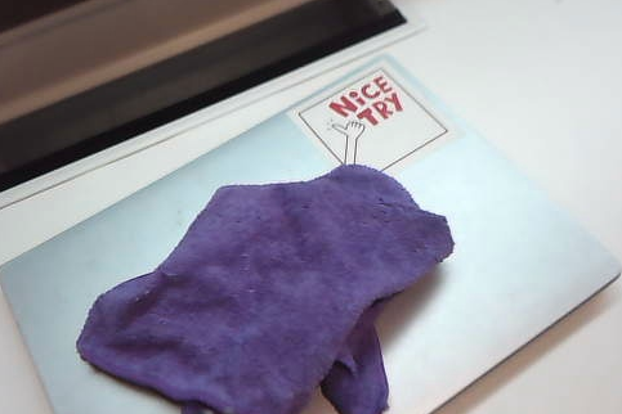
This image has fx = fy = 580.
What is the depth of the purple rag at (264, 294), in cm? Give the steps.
True size ≈ 13.9 cm
Edge pixels: (216, 411), (312, 180)
Apparent size = √((312 − 216)² + (411 − 180)²) = 250 px
Depth = focal length × true size / apparent size = 580 × 13.9 / 250 = 32.2 cm
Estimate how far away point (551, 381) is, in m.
0.343
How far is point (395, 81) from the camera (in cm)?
45.0
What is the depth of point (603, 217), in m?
0.396
